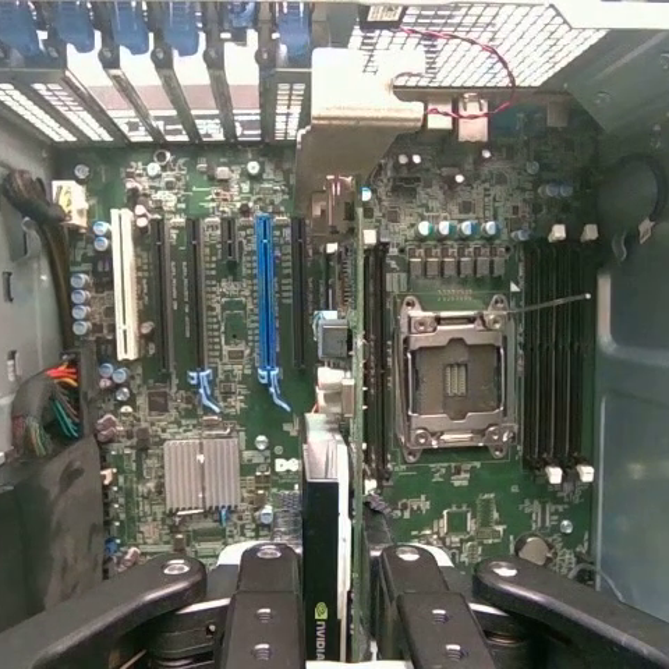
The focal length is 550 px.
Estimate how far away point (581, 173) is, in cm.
33.5
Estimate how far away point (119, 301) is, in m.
0.31
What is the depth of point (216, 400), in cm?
33.3
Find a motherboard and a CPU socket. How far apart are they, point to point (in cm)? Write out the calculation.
Motherboard: at (227, 314), depth ≈ 33.0 cm
CPU socket: at (450, 365), depth ≈ 33.8 cm
Difference across the image ≈ 14.0 cm
Depth difference = 33.8 - 33.0 = 0.8 cm
Total distance = √(difference across the image² + depth difference²) = √(14.0² + 0.8²) = 14.0 cm
